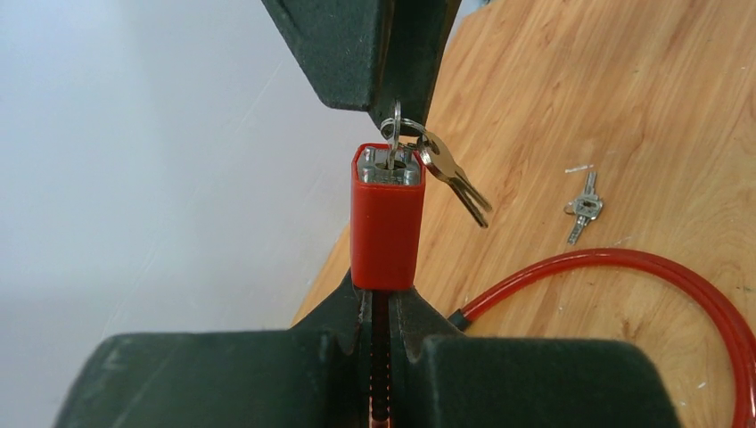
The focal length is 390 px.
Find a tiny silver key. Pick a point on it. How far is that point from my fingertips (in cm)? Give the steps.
Where the fingertips would meet: at (382, 266), depth ~ 14.9 cm
Tiny silver key: at (587, 205), depth ~ 31.6 cm
Ahead = object depth - fingertip depth = 31.6 - 14.9 = 16.7 cm
Right of the fingertips ~ 16.8 cm
Down from the fingertips ~ -2.9 cm
Total distance = sqrt(ahead**2 + right**2 + down**2) = sqrt(16.7**2 + 16.8**2 + (-2.9)**2) = 23.9 cm
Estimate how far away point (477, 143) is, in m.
0.498
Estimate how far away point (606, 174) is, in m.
0.321
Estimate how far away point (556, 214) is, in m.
0.339
